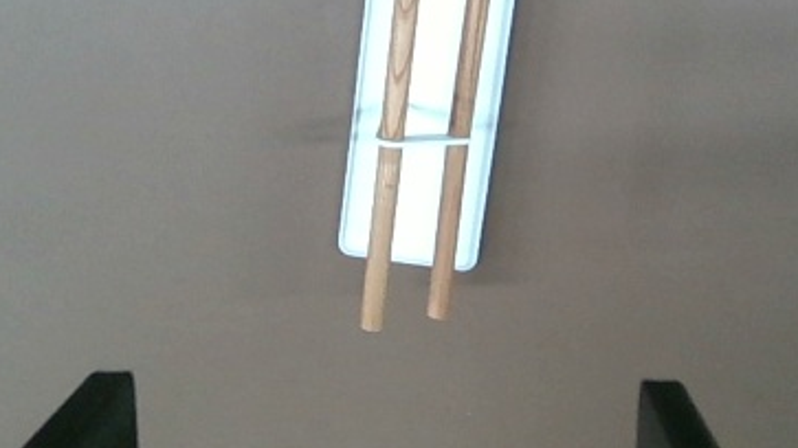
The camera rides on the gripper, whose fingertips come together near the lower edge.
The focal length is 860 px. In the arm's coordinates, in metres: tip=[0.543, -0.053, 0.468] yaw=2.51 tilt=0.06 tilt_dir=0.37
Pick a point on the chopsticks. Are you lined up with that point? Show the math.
Chopsticks: pixel (460, 106)
Where the gripper would land: (447, 112)
Offset right in the image ≈ 0.009 m
Offset up in the image ≈ 0.004 m
Image right, in the arm's axes = (cos(yaw), sin(yaw)) = (cos(2.51), sin(2.51)) = (-0.807, 0.590)
Image up, in the arm's axes = (-sin(yaw), cos(yaw)) = (-0.590, -0.807)
Move = offset right * image right + offset up * image up = 0.009 * (-0.807, 0.590) + 0.004 * (-0.590, -0.807) = (-0.010, 0.002) m
New position = tip + move = (0.543, -0.053) + (-0.010, 0.002) = (0.533, -0.051) m
Distance to move = sqrt((-0.010)^2 + 0.002^2) = 0.010 m
Lined up (within 0.02 m)? 0.010 < 0.02, so yes
